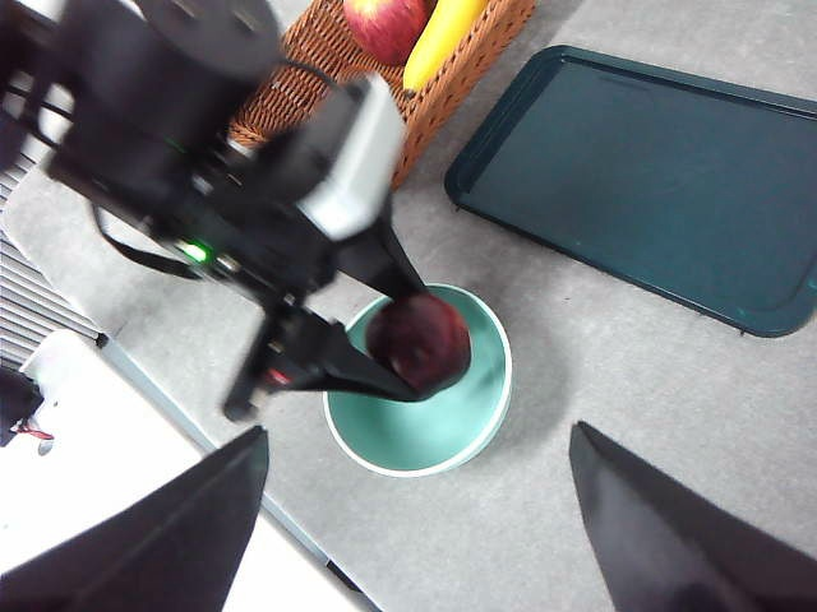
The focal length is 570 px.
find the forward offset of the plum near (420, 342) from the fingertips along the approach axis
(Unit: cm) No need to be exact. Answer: About 15 centimeters.
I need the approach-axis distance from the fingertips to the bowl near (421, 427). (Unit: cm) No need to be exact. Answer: Something like 22 centimeters.
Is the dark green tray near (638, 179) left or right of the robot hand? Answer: Right, I think.
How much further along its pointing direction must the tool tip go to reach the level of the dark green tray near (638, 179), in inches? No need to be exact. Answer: About 12 inches.
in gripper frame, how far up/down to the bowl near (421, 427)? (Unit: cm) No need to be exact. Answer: It's 14 centimeters down in the gripper's frame.
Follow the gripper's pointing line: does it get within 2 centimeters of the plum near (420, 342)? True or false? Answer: false
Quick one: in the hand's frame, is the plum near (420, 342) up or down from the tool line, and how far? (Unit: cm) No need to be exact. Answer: Go 5 centimeters down.
